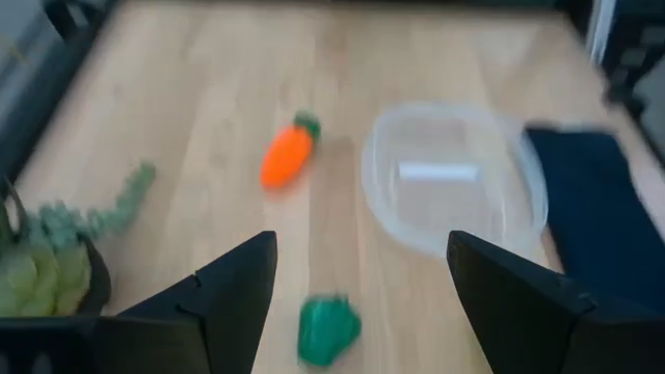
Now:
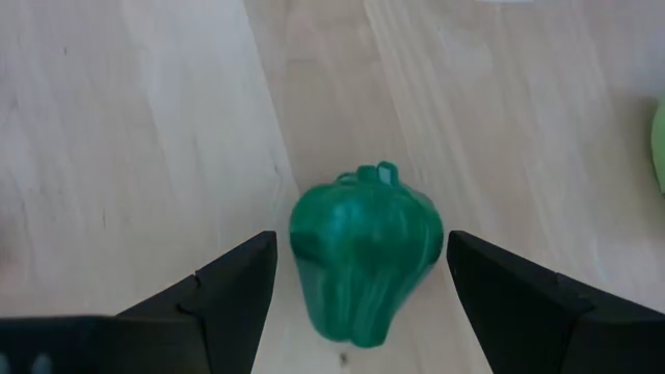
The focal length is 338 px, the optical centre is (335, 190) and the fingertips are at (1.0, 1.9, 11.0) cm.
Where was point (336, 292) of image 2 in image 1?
[310, 337]
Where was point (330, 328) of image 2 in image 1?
[304, 352]
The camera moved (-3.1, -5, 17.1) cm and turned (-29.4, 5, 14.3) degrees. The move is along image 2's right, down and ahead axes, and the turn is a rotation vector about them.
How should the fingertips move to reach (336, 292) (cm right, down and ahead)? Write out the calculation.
Match in image 1: (310, 337)
Lens distortion: small
Corrected for the turn = (310, 337) rotated by (29.4, -5, -14.3) degrees = (297, 162)
Parallax in y = 162 - 292 = -130 px
Pixels from centre = 162 - 190 = -28 px
Depth = (focal length * move down - pixels from centre * move ahead) / parallax = (338 * (-5) - (-28) * 17.1) / (-130) = (-1690 - (-478.8)) / (-130) = -1211.2 / (-130) = 9.3 cm
Right of the camera = (x - centre x) * depth / focal length = (336 - 335) * 9.3 / 338 = 0.0 cm
Down from the camera = (y - centre y) * depth / focal length = (292 - 190) * 9.3 / 338 = 2.8 cm
Offset = (right, down, depth) - fingertips = (0.0, 2.8, 9.3) - (1.0, 1.9, 11.0) = (-1.0, 0.9, -1.7) cm
Between the fingers? yes
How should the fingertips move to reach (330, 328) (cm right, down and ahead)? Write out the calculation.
Match in image 1: (304, 352)
Lens distortion: small
Corrected for the turn = (304, 352) rotated by (29.4, -5, -14.3) degrees = (295, 175)
Parallax in y = 175 - 328 = -153 px
Pixels from centre = 175 - 190 = -15 px
Depth = (focal length * move down - pixels from centre * move ahead) / parallax = (338 * (-5) - (-15) * 17.1) / (-153) = (-1690 - (-256.5)) / (-153) = -1433.5 / (-153) = 9.4 cm
Right of the camera = (x - centre x) * depth / focal length = (330 - 335) * 9.4 / 338 = -0.1 cm
Down from the camera = (y - centre y) * depth / focal length = (328 - 190) * 9.4 / 338 = 3.8 cm
Offset = (right, down, depth) - fingertips = (-0.1, 3.8, 9.4) - (1.0, 1.9, 11.0) = (-1.1, 1.9, -1.6) cm
Between the fingers? maybe
